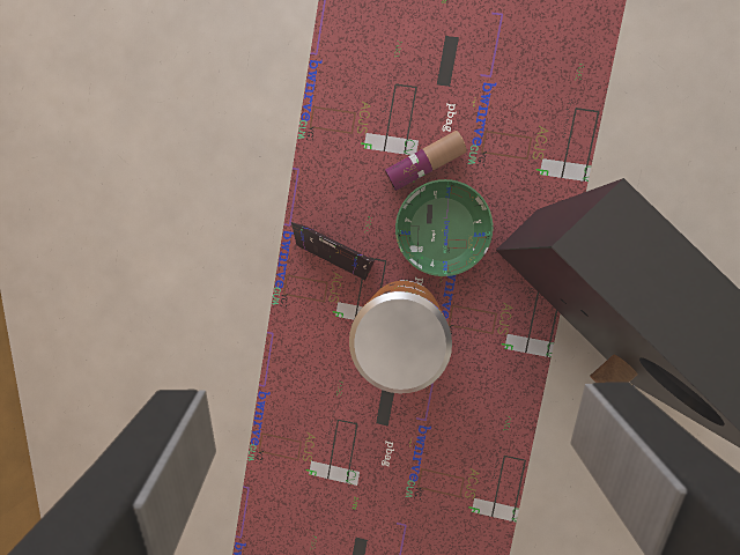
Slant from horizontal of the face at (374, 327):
0 deg
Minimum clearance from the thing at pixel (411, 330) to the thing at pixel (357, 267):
16 mm
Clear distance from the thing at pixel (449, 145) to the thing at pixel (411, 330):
81 mm
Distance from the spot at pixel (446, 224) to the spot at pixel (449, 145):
68 mm
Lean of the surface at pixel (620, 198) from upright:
90 deg
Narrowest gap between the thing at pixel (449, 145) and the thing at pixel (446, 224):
11 mm
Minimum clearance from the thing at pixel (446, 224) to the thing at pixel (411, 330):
12 mm
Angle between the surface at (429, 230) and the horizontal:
0 deg
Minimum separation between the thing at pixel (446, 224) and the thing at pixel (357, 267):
26 mm
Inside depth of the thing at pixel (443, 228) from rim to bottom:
19 mm
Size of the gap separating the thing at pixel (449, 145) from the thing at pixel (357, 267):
65 mm
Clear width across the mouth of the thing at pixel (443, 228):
80 mm
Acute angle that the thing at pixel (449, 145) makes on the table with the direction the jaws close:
27 deg
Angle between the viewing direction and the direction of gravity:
7 deg
